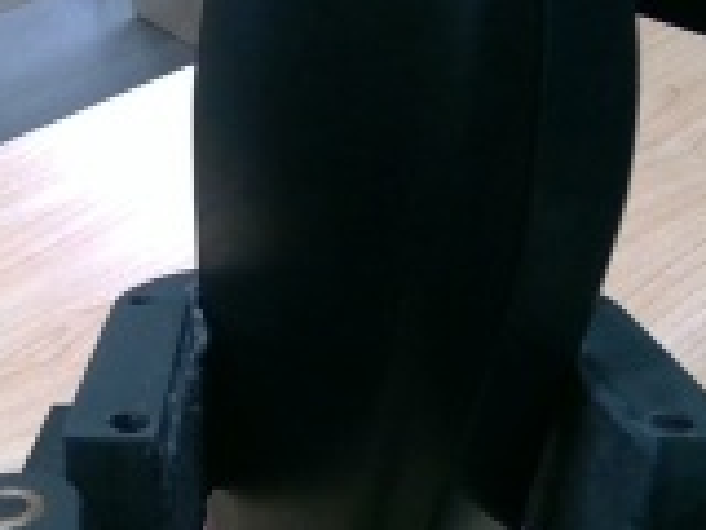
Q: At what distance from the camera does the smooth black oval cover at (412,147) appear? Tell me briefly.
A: Somewhere near 2.9 in.
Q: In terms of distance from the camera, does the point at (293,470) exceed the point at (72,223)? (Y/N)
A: N.
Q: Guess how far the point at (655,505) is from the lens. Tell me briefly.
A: 3.0 in or so.
